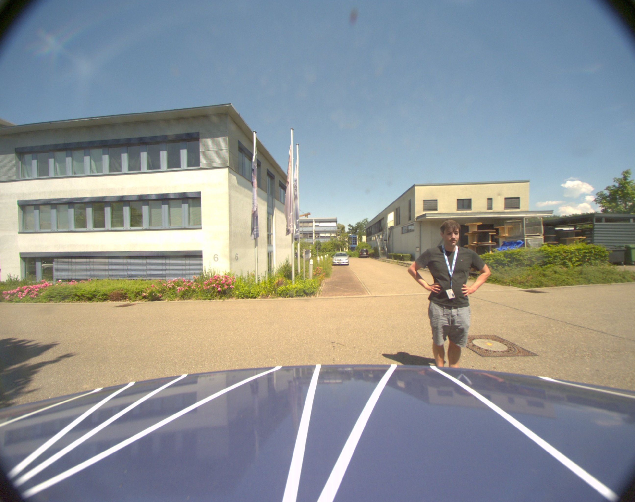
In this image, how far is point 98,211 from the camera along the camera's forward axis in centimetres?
1489

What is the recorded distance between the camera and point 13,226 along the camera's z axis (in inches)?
545

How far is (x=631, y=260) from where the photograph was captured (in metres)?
14.1

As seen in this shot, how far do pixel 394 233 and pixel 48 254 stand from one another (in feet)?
122

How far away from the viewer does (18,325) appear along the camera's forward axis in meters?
6.34

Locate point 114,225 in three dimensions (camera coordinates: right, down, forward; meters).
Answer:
(-12.05, -1.67, 13.16)

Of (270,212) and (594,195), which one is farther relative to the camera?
(594,195)

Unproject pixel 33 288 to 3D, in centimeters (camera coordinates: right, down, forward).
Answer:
(-1225, 150, 959)

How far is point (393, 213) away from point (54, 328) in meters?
42.3

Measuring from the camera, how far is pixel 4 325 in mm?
6434

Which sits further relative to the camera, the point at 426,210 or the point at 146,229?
the point at 426,210

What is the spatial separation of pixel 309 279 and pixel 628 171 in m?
31.1

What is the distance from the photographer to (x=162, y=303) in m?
8.35

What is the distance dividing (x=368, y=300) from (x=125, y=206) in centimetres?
1462

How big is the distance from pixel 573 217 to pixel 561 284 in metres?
13.5

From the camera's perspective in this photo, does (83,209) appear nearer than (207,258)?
No

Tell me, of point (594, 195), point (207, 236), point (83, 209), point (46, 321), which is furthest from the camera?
point (594, 195)

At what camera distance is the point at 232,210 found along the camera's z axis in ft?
40.4

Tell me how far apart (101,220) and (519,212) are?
35.5 meters

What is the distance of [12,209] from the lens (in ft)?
45.3

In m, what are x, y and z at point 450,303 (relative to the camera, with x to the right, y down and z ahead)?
(1.31, 0.50, 2.22)

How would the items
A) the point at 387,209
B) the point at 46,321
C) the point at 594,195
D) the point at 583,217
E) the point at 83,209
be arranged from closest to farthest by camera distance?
the point at 46,321, the point at 83,209, the point at 583,217, the point at 594,195, the point at 387,209

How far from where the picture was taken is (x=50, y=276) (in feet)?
52.7
